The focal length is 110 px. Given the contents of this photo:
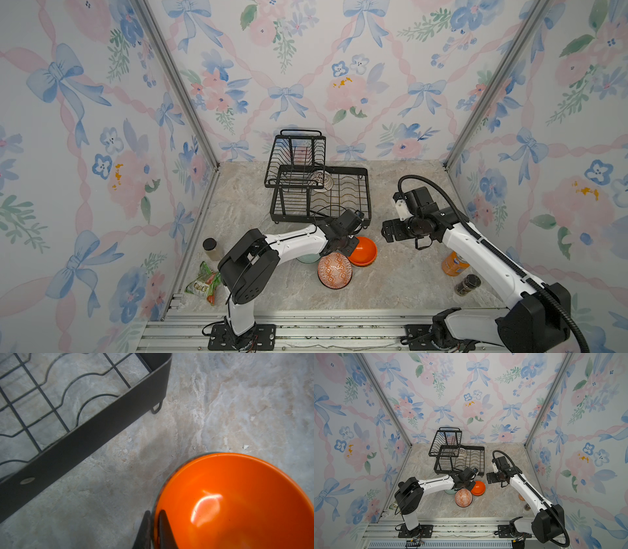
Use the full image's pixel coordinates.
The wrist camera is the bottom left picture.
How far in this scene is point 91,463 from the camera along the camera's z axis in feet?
0.50

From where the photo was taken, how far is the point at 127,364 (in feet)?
0.55

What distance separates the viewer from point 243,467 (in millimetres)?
95

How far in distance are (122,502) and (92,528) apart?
0.158ft

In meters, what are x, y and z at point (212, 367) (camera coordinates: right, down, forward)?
(0.090, -0.125, 0.170)

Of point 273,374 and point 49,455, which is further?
point 273,374

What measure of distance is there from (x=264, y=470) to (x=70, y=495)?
213 mm

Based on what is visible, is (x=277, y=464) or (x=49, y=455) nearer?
(x=49, y=455)

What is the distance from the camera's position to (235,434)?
16.1 cm

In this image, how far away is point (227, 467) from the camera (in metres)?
0.10

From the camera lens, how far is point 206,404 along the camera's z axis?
0.16m

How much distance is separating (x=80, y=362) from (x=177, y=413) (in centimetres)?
16.1

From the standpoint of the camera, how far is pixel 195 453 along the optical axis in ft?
0.51

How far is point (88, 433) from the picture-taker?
9.2cm

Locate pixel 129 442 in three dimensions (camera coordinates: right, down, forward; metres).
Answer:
(-0.036, -0.015, 0.156)

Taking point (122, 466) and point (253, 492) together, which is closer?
point (253, 492)

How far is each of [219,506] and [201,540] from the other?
0.116 feet
